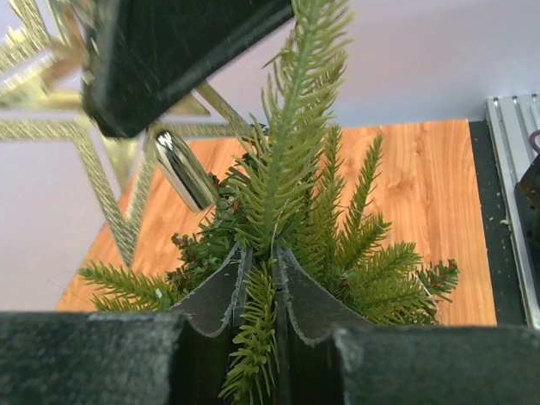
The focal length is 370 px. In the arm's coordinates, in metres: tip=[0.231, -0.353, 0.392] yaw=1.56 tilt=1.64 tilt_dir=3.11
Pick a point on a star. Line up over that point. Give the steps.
Star: at (29, 91)
Where the gripper would land: (262, 245)
Gap right in the picture ≈ -0.018 m
Gap up in the picture ≈ -0.023 m, ignoring height (the point only appears above the landing spot because of the viewpoint)
Picture right, in the arm's axes = (cos(yaw), sin(yaw)) = (cos(1.56), sin(1.56)) = (0.011, 1.000)
Picture up, in the arm's axes = (-sin(yaw), cos(yaw)) = (-1.000, 0.011)
Move = gap right * picture right + gap up * picture up = -0.018 * (0.011, 1.000) + (-0.023) * (-1.000, 0.011) = (0.023, -0.018) m
New position = tip + move = (0.231, -0.353) + (0.023, -0.018) = (0.254, -0.371) m
Length of the move = sqrt(0.023^2 + (-0.018)^2) = 0.029 m
Lined up already (within 0.02 m)? 0.029 >= 0.02, so no
